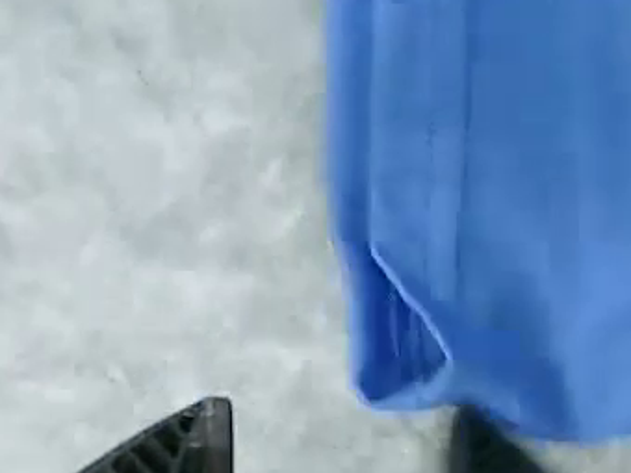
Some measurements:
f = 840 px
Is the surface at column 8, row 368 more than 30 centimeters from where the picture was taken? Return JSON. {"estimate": false}
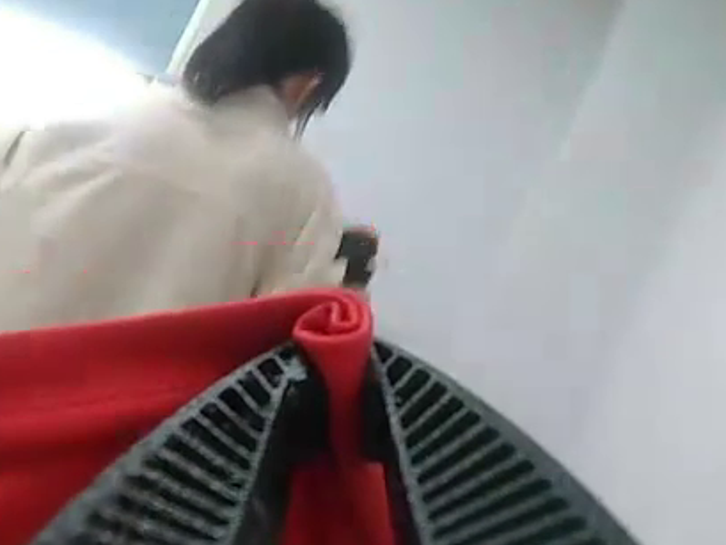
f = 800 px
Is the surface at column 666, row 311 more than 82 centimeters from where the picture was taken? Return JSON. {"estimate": true}
